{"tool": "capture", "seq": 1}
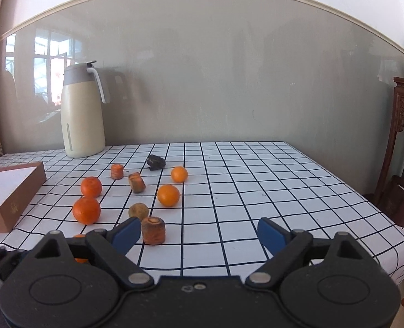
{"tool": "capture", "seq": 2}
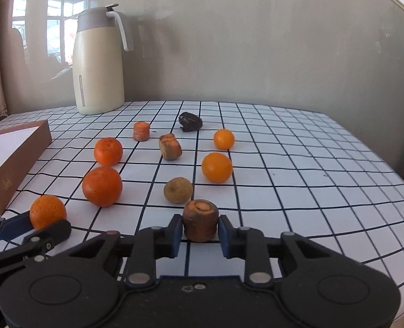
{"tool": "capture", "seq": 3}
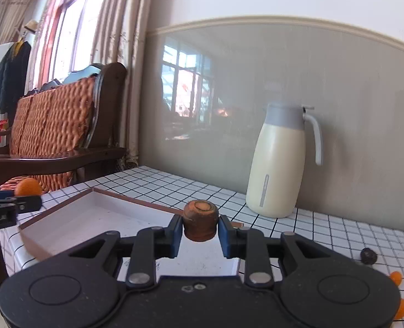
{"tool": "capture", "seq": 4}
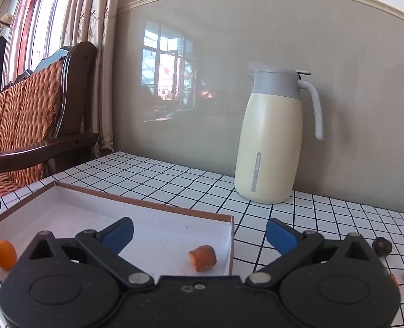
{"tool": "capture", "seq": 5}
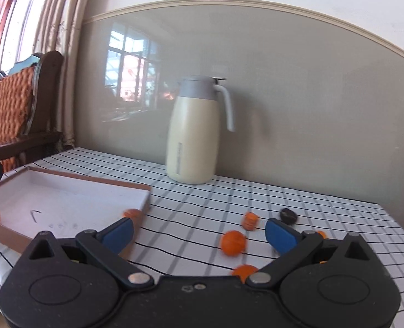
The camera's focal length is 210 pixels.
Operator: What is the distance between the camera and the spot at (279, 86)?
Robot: 54.4 cm
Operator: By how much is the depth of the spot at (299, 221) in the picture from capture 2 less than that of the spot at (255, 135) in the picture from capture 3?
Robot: 41.9 cm
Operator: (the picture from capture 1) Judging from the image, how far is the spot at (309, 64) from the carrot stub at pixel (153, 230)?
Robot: 73.4 cm
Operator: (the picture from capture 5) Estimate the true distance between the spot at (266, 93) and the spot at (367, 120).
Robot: 35.2 cm
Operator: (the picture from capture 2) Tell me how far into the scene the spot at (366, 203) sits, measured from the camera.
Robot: 20.5 cm
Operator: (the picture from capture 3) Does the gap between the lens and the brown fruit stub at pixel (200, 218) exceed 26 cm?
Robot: no
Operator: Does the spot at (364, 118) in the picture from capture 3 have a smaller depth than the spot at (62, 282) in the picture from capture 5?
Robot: no
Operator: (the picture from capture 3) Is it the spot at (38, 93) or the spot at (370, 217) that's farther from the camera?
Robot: the spot at (38, 93)
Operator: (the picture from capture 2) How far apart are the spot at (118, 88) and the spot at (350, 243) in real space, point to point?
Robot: 54.1 cm
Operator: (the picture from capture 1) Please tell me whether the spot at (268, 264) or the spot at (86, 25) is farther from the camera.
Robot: the spot at (86, 25)
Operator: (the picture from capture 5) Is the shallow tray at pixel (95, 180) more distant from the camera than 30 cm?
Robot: yes
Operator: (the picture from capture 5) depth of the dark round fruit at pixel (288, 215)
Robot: 37.0 cm
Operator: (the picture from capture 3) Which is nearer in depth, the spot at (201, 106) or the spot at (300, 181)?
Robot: the spot at (300, 181)
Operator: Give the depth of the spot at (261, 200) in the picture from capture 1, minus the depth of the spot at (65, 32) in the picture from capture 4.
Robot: -28.8 cm
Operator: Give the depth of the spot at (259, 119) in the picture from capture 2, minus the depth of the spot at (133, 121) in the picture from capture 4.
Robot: -23.9 cm
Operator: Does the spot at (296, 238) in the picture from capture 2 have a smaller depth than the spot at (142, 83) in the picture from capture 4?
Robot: yes
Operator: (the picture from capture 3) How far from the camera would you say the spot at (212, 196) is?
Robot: 56.5 cm
